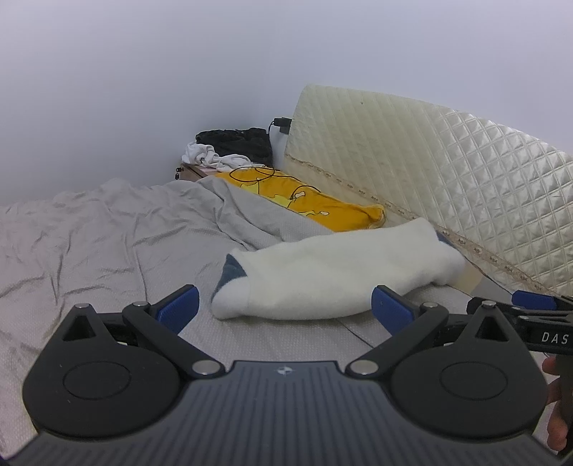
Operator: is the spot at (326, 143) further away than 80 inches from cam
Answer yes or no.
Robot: no
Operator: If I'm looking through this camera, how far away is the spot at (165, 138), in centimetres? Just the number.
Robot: 120.5
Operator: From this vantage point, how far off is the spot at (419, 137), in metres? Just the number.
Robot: 0.636
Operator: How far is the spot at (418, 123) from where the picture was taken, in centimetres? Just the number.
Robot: 63.2
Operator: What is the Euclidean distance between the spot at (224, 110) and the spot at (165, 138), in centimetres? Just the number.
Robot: 35.8
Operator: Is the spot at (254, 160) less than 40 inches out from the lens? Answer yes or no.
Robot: no
